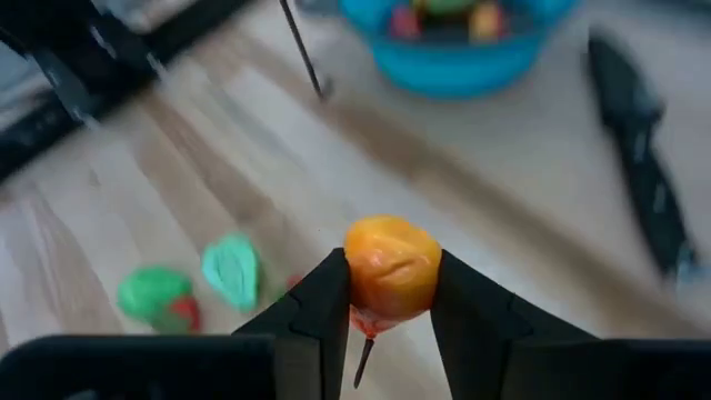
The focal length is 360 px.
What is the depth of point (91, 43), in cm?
43.5
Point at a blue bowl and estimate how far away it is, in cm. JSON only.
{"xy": [440, 70], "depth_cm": 25.3}
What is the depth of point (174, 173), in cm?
38.7
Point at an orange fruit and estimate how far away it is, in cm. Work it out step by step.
Location: (393, 251)
Opposite edges: (389, 215), (400, 321)
Size in the image = √((400 − 389)² + (321 − 215)²) = 107 px
True size ≈ 2.9 cm
Depth = focal length × true size ÷ size in the image = 360 × 2.9 ÷ 107 = 9.8 cm
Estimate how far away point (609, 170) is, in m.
0.24
